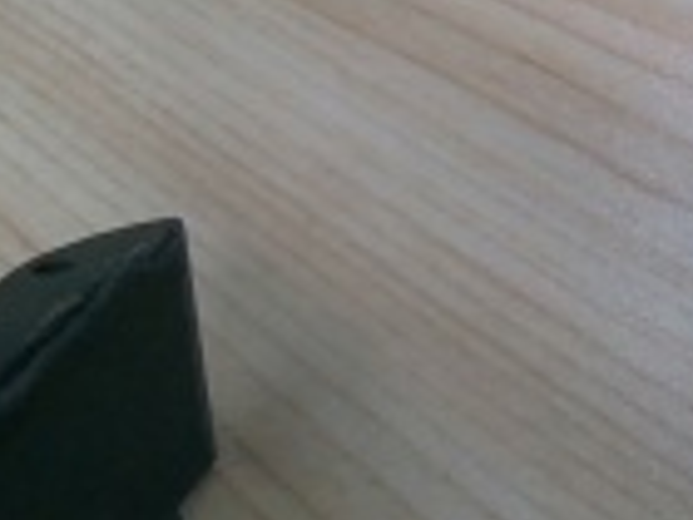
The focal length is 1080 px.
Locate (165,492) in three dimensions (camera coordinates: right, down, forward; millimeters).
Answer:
(-12, 16, 82)

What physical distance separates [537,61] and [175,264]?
49 millimetres

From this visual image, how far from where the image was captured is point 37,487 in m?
0.068

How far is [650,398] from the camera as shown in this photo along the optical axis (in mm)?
95

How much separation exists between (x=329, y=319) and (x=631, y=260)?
2.9 centimetres

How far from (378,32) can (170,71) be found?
0.87 inches

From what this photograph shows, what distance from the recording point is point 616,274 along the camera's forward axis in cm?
10.1

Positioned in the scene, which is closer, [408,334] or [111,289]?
[111,289]

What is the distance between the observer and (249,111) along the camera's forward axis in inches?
4.61

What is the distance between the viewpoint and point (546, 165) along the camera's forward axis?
10.7 centimetres

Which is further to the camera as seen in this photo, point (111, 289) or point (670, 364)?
point (670, 364)

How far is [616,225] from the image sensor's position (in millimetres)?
103

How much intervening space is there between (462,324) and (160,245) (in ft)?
0.110

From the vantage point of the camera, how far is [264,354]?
106 mm

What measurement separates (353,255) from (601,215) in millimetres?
24

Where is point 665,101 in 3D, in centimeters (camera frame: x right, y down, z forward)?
(3.2, -1.6, 10.6)

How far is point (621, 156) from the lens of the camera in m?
0.105

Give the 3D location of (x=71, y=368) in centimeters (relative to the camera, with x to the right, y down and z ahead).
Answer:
(-1.5, 0.6, 7.0)

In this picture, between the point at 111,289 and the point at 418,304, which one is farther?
the point at 418,304

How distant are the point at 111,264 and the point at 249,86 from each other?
0.150 ft

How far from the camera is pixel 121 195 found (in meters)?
0.116
